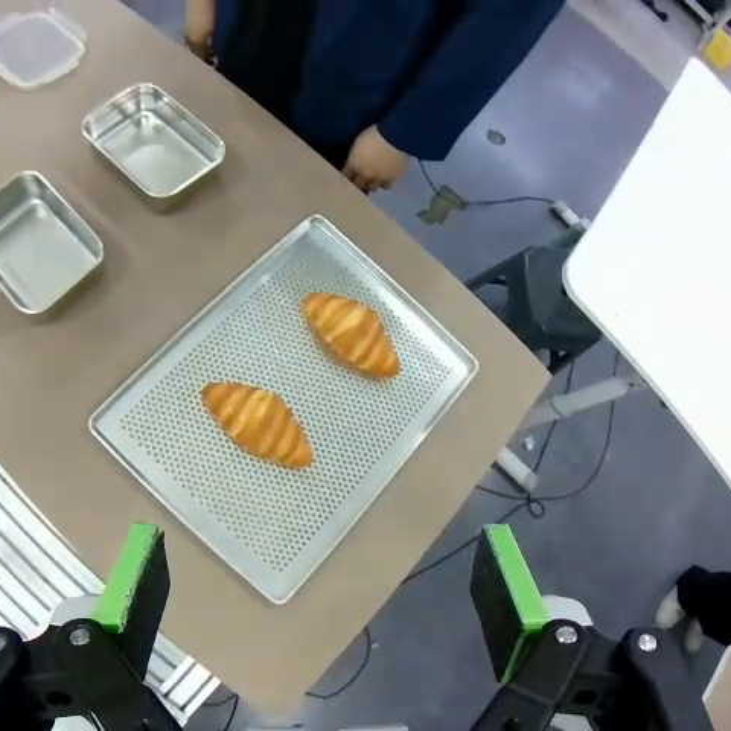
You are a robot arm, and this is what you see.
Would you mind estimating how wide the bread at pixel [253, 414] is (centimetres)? 7.0
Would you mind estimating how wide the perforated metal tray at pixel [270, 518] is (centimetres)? 40.8
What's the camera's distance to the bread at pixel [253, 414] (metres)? 0.603
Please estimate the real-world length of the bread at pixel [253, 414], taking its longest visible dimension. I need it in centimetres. 13.5
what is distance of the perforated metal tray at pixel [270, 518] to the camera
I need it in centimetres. 62.2
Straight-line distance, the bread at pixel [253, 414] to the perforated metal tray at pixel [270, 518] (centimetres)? 12.4
